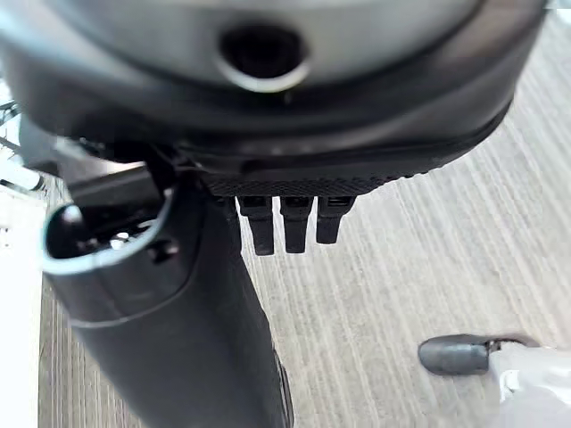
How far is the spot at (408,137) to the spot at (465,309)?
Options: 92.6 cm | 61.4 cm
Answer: 61.4 cm
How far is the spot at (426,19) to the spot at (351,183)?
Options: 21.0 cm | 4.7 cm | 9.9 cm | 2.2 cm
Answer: 4.7 cm
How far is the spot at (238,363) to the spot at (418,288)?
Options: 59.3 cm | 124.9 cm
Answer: 59.3 cm
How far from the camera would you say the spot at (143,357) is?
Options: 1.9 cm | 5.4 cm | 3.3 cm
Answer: 5.4 cm
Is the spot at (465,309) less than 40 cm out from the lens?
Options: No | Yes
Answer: No
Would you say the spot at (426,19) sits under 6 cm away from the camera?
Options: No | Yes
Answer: Yes
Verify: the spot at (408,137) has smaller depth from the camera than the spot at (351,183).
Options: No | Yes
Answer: Yes
